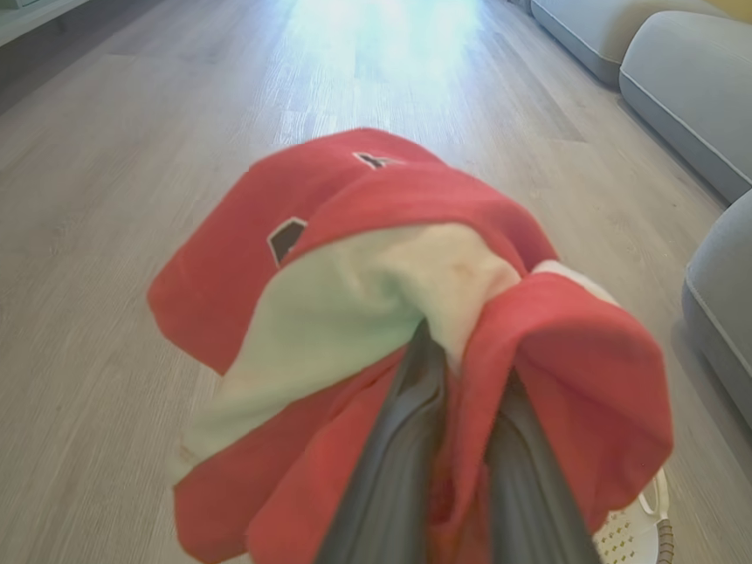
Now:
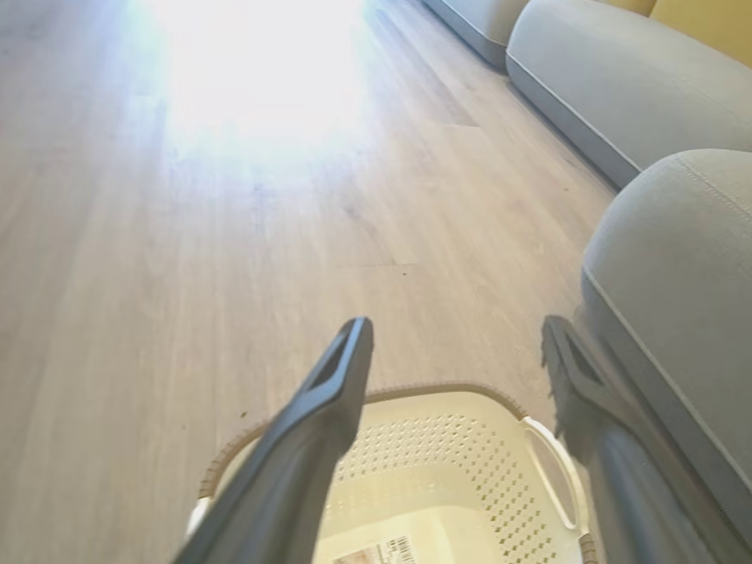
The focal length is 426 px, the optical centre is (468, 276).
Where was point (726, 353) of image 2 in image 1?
out of view
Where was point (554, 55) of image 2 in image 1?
[668, 71]
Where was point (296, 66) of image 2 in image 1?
[420, 86]
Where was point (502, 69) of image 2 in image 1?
[615, 86]
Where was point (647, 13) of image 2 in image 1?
out of view
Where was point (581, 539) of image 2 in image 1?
[659, 523]
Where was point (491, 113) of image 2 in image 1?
[599, 128]
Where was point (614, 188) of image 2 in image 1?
[725, 204]
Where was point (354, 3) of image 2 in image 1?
[473, 27]
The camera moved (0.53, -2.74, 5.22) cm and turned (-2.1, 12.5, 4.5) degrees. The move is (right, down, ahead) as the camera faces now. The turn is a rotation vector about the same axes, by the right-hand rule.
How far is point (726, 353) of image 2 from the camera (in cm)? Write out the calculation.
Match in image 1: out of view, so can't triangulate
Estimated depth ≈ 50.2 cm
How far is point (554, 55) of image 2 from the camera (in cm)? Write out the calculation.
Match in image 1: (668, 71)
Lens distortion: small
With the camera's turn undone = (668, 71) rotated by (2.1, -12.5, -4.5) degrees = (550, 56)
Parallax in x = 550 − 554 = -4 px, too small to triangulate
Estimated depth ≈ 139.5 cm
